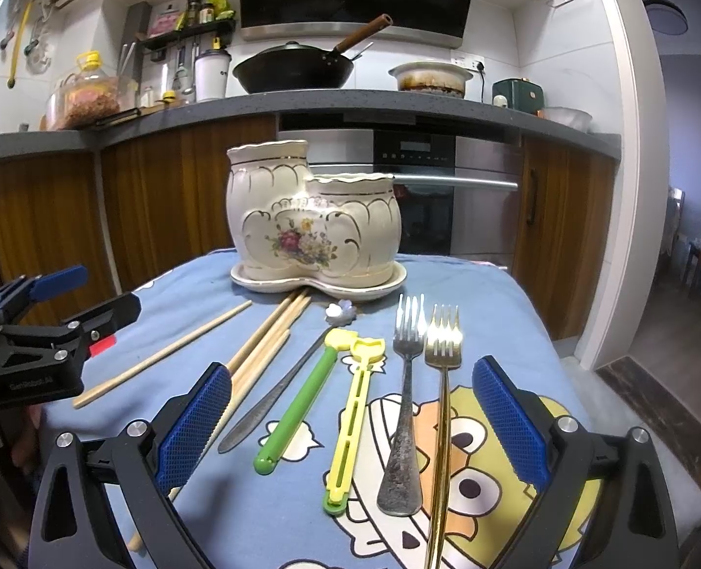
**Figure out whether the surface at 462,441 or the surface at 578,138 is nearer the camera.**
The surface at 462,441

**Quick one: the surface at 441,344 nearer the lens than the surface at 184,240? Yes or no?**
Yes

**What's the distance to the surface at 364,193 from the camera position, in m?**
Approximately 0.241 metres

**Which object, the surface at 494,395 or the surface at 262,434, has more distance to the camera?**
The surface at 262,434

